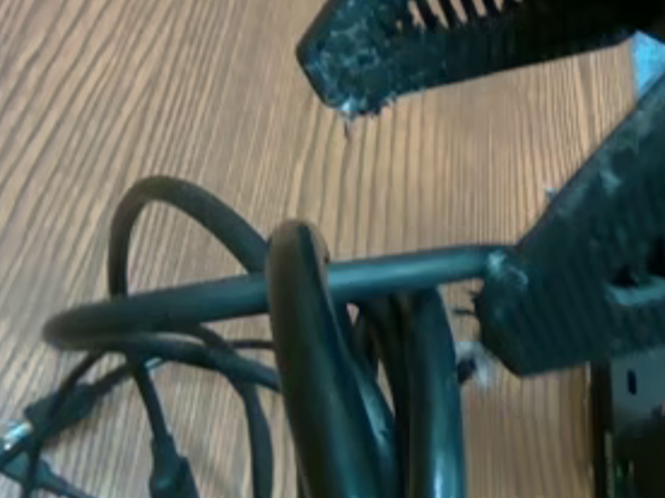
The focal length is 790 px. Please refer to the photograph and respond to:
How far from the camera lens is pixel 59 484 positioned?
35.0 cm

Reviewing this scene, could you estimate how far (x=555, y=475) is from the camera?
1.382 feet

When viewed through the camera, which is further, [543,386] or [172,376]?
[543,386]

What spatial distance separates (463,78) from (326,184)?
1.033 ft

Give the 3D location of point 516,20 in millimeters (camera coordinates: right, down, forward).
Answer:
(40, -49, 168)

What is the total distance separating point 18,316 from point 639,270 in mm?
350

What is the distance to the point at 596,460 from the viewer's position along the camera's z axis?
431mm

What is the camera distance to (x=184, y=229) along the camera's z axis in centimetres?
43.9

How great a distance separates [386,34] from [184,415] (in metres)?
0.267

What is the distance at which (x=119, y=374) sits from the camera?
1.261 feet

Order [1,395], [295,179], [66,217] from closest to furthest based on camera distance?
[1,395], [66,217], [295,179]

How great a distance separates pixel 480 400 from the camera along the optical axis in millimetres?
433

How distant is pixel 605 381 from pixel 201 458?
0.232 metres

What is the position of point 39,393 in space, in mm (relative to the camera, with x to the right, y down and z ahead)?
(-131, 66, 372)

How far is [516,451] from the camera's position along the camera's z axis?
0.422 metres

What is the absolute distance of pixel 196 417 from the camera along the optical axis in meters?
0.384

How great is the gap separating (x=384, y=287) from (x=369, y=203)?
398mm

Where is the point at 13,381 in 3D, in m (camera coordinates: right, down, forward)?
(-0.141, 0.060, 0.371)

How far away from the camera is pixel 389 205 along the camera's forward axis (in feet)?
1.606

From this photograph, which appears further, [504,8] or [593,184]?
[504,8]

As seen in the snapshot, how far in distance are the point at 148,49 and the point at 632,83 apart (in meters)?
0.385

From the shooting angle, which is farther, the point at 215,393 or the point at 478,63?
the point at 215,393

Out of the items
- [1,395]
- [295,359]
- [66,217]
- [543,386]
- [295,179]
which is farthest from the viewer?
[295,179]
